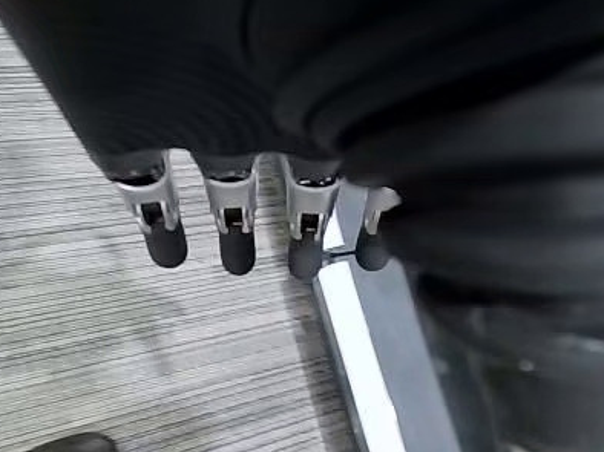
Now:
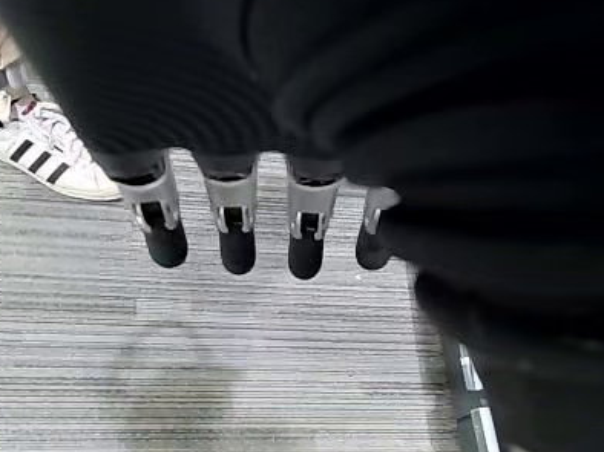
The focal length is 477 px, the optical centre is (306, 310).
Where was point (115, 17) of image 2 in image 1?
on the gripper
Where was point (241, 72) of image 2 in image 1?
on the gripper
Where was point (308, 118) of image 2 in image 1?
on the gripper
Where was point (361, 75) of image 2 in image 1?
on the gripper
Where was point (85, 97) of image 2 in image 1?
on the gripper
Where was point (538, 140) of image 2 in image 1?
on the gripper
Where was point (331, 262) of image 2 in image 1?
hidden
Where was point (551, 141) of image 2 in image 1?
on the gripper
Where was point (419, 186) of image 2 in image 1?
on the gripper
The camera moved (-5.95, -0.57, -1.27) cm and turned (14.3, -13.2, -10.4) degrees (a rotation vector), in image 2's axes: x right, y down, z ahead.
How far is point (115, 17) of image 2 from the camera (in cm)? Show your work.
Same point in image 1: it moves with the camera, so can't triangulate
Estimated depth ≈ 5.8 cm
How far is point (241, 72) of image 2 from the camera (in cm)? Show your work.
Same point in image 1: it moves with the camera, so can't triangulate
Estimated depth ≈ 6.3 cm
